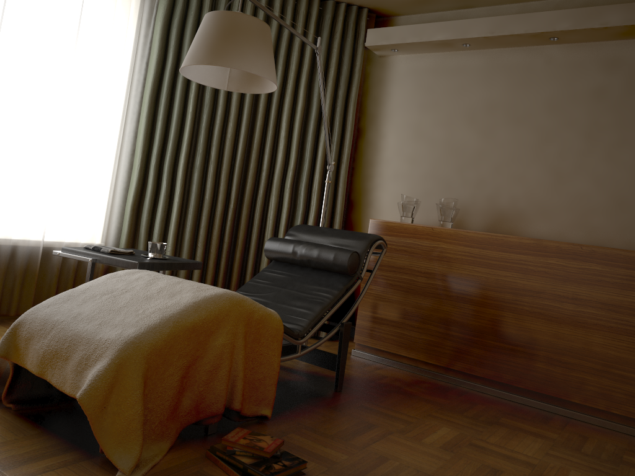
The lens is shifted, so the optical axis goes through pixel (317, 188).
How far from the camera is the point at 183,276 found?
12.2 ft

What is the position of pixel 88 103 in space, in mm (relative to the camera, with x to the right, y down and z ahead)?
(-1473, -552, 3530)

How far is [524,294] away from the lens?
3018mm

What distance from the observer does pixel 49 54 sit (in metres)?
3.30

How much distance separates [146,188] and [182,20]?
120 cm

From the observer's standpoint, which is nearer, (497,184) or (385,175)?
(497,184)

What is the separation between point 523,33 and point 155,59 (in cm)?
243

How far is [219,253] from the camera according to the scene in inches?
154

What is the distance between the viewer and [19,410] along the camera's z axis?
1.97 meters

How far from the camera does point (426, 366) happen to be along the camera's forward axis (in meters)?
3.30

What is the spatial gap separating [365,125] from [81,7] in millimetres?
2118

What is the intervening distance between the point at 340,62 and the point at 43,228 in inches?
91.3

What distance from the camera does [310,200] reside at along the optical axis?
399 cm

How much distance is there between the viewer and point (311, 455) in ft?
6.34

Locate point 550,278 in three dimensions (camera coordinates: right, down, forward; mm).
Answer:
(1259, 485, 2954)

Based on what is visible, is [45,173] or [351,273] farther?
[45,173]

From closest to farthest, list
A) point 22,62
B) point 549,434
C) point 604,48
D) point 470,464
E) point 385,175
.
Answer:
1. point 470,464
2. point 549,434
3. point 22,62
4. point 604,48
5. point 385,175

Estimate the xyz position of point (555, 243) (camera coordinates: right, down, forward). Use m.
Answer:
(1.29, 0.30, 2.97)

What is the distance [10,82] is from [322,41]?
206cm

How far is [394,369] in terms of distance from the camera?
11.0ft

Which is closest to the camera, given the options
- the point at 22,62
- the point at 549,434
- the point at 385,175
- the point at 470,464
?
the point at 470,464

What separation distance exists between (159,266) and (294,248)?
0.71m

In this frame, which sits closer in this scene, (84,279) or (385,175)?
(84,279)
